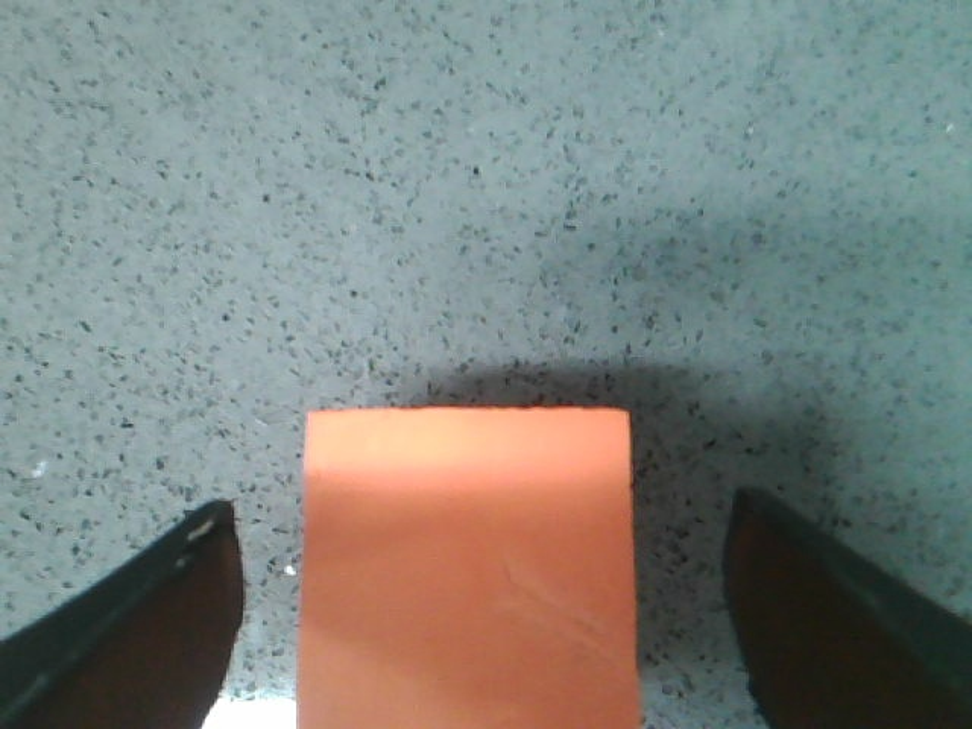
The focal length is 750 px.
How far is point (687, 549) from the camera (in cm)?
19.0
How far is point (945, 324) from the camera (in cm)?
20.2
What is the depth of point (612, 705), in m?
0.126
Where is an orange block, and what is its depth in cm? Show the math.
Pixel: (467, 599)
Endpoints: (304, 568), (632, 568)
Size in the image = 632 - 304 = 328 px
Actual size: about 5.8 cm
Distance = focal length * actual size / size in the image = 750 * 5.8 / 328 = 13.3 cm
